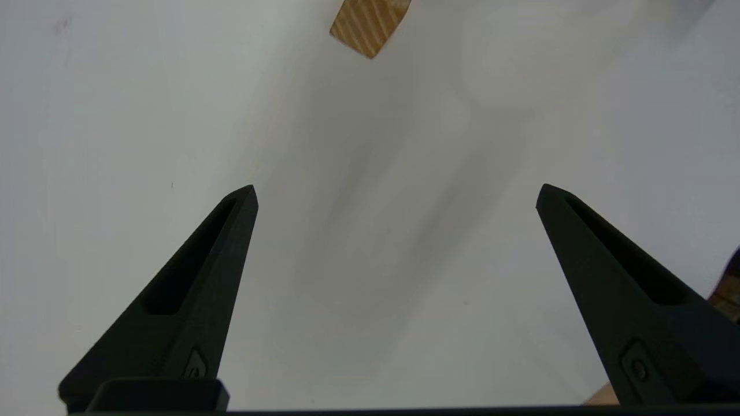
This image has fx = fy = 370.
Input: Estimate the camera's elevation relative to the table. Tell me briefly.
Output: The camera is at 0.200 meters.
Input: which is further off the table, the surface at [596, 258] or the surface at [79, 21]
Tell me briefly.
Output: It's the surface at [596, 258].
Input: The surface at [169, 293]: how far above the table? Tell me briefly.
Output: Its height is 0.136 meters.
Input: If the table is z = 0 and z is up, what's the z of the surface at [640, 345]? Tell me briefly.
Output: It's 0.150 meters up.
